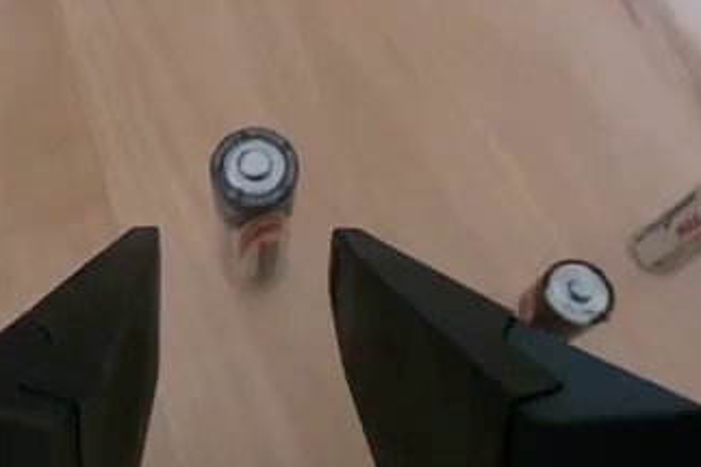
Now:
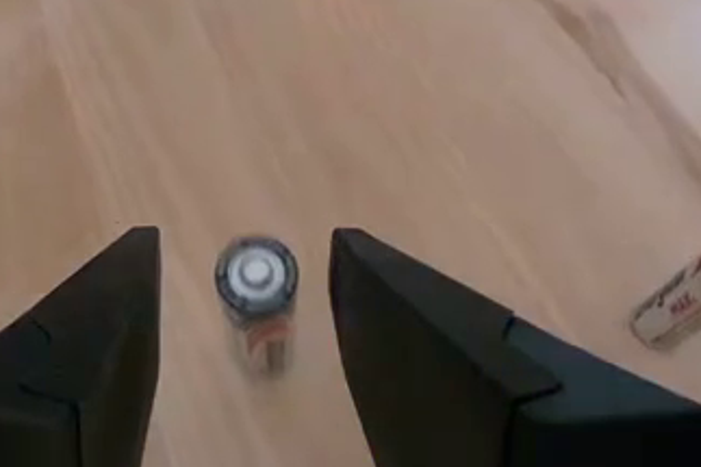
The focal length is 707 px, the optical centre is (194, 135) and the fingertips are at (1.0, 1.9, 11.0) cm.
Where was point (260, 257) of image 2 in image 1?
[260, 150]
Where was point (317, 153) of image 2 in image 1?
[319, 63]
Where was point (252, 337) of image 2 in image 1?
[245, 237]
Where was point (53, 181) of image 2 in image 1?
[41, 83]
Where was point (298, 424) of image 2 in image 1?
[291, 343]
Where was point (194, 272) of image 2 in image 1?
[186, 179]
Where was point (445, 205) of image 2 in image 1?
[448, 122]
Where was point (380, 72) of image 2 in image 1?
out of view
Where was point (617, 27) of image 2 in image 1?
out of view
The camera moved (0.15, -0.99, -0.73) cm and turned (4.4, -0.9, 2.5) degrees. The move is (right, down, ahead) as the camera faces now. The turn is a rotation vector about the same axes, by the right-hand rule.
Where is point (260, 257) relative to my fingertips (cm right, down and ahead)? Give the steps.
Same point in image 1: (260, 150)
Lens distortion: small
Corrected for the turn = (260, 150) rotated by (-4.4, 0.9, -2.5) degrees = (273, 201)
Disparity in y = 201 - 257 = -56 px
Pixels from centre = 201 - 135 = 66 px
Depth = (focal length · move down - pixels from centre · move ahead) / disparity = (707 · (-0.99) - 66 · (-0.73)) / (-56) = (-699.93 - (-48.18)) / (-56) = -651.75 / (-56) = 11.6 cm
Right of the camera = (x - centre x) · depth / focal length = (260 - 194) · 11.6 / 707 = 1.1 cm
Down from the camera = (y - centre y) · depth / focal length = (257 - 135) · 11.6 / 707 = 2.0 cm
Offset = (right, down, depth) - fingertips = (1.1, 2.0, 11.6) - (1.0, 1.9, 11.0) = (0.1, 0.1, 0.6) cm
Between the fingers? maybe
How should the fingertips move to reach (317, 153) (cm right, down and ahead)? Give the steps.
Same point in image 1: (319, 63)
Lens distortion: small
Corrected for the turn = (319, 63) rotated by (-4.4, 0.9, -2.5) degrees = (328, 112)
Disparity in y = 112 - 153 = -41 px
Pixels from centre = 112 - 135 = -23 px
Depth = (focal length · move down - pixels from centre · move ahead) / disparity = (707 · (-0.99) - (-23) · (-0.73)) / (-41) = (-699.93 - 16.79) / (-41) = -716.72 / (-41) = 17.5 cm
Right of the camera = (x - centre x) · depth / focal length = (317 - 194) · 17.5 / 707 = 3.0 cm
Down from the camera = (y - centre y) · depth / focal length = (153 - 135) · 17.5 / 707 = 0.4 cm
Offset = (right, down, depth) - fingertips = (3.0, 0.4, 17.5) - (1.0, 1.9, 11.0) = (2.0, -1.5, 6.5) cm
Between the fingers? no
